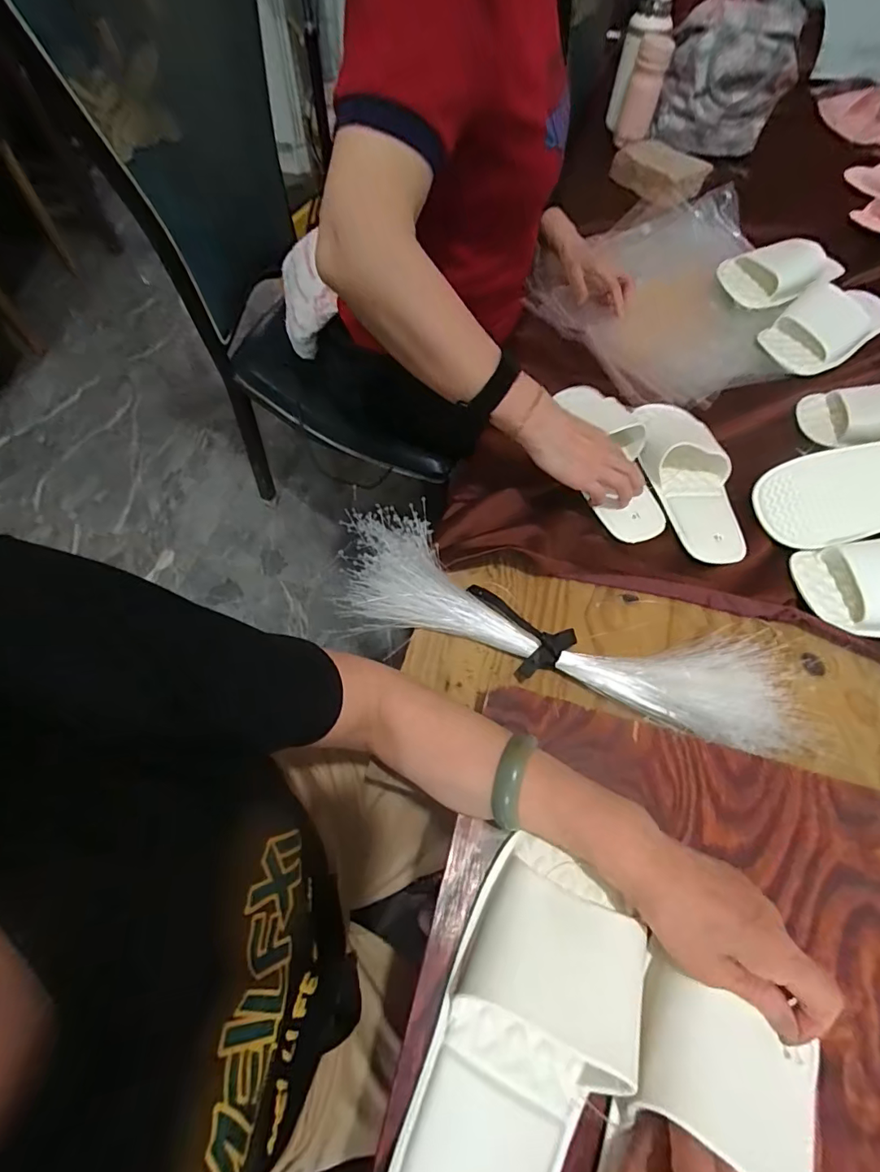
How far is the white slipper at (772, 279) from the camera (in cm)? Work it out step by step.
Edge pixels: (725, 293), (828, 256)
Real span across the line of sight ~ 17.2 cm
Apparent span = sqrt((828 - 725)**2 + (293 - 256)**2) = 109 px
Focal length ~ 490 px
Depth = focal length * real span / apparent span = 490 * 17.2 / 109 = 77.3 cm
